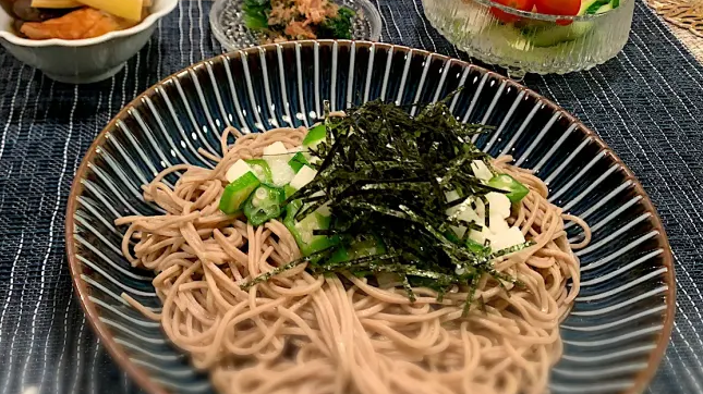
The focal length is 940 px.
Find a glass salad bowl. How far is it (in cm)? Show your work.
Pixel: (524, 27)
Opposite edges: (424, 10), (625, 45)
Size in pixels = √((625 - 424)² + (45 - 10)²) = 204 px
Real size ≈ 11.5 cm
Distance from the camera = focal length × real size / size in pixels = 940 × 11.5 / 204 = 53.0 cm
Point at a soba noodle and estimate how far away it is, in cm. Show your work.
Pixel: (348, 321)
Opposite edges: (125, 256), (550, 364)
Size in pixels = √((550 - 125)² + (364 - 256)²) = 439 px
Real size ≈ 18.2 cm
Distance from the camera = focal length × real size / size in pixels = 940 × 18.2 / 439 = 39.0 cm
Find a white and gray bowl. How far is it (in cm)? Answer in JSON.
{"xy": [74, 51], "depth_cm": 47.9}
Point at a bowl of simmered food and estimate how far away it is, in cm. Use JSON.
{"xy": [72, 5], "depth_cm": 50.1}
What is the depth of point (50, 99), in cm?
49.8
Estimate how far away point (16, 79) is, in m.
0.511
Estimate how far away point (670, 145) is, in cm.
49.6
